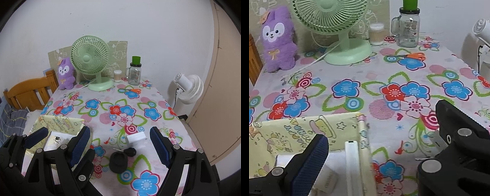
Input: Camera-to-yellow patterned fabric box at (337,126) range?
(A) 24.9 cm
(B) 37.2 cm
Output: (A)
Input: Camera-to-spot at pixel (336,118) range?
(A) 54.0 cm
(B) 36.3 cm
(C) 24.3 cm
Output: (C)
Input: Camera-to-white bar at (355,176) range?
(A) 21.7 cm
(B) 46.2 cm
Output: (A)
Input: Camera-to-spot at pixel (332,21) range?
(A) 40.7 cm
(B) 28.9 cm
(C) 81.1 cm
(D) 57.5 cm
Output: (A)
Input: Camera-to-spot at pixel (388,146) range?
(A) 14.8 cm
(B) 30.6 cm
(C) 21.3 cm
Output: (B)
Input: Camera-to-spot at pixel (384,108) range?
(A) 18.6 cm
(B) 38.1 cm
(C) 78.1 cm
Output: (B)
Input: What's farther from the viewpoint: the spot at pixel (292,179) or the spot at pixel (336,68)?
(A) the spot at pixel (292,179)
(B) the spot at pixel (336,68)
Output: (B)
Input: Is the spot at pixel (306,16) more distant from the camera than 20 cm?
(A) No
(B) Yes
Output: (B)
